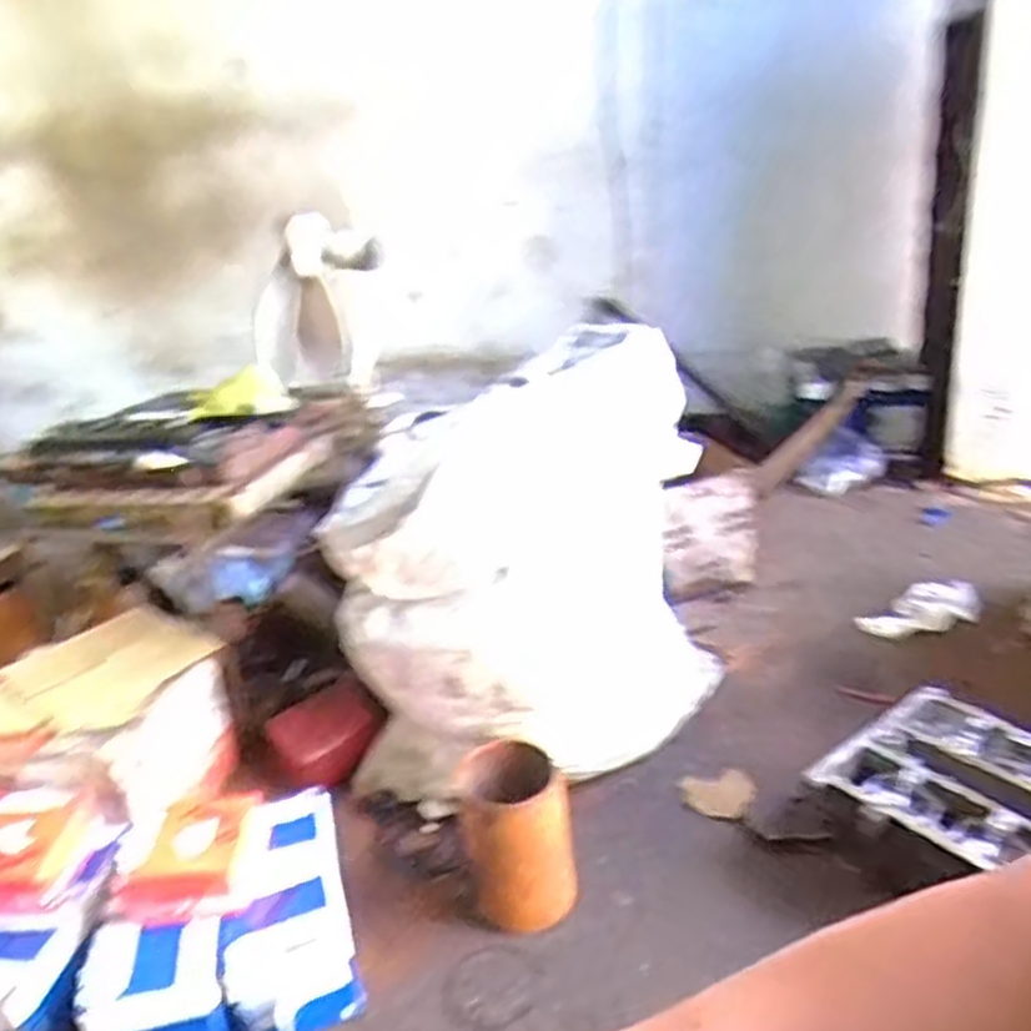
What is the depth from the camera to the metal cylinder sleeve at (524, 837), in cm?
91.5
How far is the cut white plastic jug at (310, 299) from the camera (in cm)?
134.9
